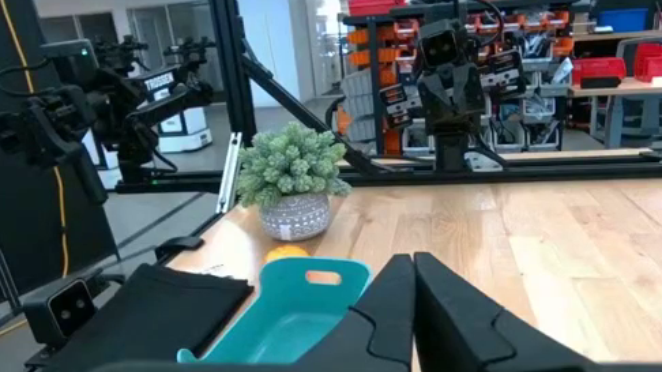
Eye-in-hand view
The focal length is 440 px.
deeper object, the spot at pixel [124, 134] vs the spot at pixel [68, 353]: the spot at pixel [124, 134]
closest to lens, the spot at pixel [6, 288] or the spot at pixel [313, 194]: the spot at pixel [313, 194]
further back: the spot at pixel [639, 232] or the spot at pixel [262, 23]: the spot at pixel [262, 23]
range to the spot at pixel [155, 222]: 2.959 m
